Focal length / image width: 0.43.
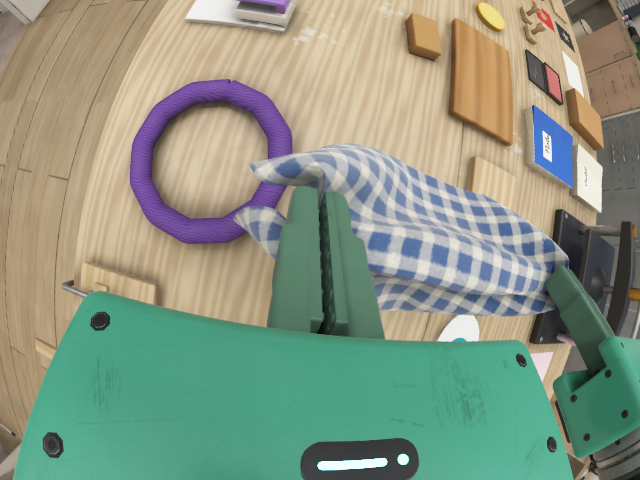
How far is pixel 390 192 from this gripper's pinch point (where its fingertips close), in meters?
0.063

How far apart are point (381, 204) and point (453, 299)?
0.306 ft

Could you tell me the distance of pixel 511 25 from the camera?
461 millimetres

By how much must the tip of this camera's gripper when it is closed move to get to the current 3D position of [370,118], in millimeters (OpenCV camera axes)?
(81, -164, 256)

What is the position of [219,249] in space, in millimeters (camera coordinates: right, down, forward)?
(-140, 13, 370)

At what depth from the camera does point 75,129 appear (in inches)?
39.73

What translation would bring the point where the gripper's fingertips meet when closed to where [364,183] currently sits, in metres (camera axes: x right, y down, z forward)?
(0.028, -0.006, 0.009)

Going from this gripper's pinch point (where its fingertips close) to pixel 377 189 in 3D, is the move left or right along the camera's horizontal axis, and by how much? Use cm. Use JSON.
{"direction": "right", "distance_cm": 3.8}

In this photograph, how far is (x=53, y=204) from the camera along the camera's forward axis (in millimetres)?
1006

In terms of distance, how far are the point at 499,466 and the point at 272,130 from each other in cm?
37.9

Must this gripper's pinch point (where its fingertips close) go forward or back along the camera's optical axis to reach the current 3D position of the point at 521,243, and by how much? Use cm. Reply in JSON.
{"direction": "forward", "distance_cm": 4.1}

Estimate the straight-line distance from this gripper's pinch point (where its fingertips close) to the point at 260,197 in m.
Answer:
0.216

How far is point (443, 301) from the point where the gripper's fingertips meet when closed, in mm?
129

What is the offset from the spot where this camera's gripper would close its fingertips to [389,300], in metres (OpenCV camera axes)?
(0.054, 0.071, 0.053)

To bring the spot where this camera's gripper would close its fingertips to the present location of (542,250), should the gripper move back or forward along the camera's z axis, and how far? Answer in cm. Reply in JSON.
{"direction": "forward", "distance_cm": 3.1}

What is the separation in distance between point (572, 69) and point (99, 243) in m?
1.323

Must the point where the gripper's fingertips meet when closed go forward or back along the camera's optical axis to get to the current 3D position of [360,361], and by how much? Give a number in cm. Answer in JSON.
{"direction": "back", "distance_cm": 9.7}

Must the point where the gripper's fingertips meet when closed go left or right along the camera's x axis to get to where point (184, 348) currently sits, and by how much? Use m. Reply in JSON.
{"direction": "left", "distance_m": 0.020}

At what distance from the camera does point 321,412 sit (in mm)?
38

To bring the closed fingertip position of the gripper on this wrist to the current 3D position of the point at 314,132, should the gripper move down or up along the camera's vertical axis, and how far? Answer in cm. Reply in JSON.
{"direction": "up", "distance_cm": 13.2}
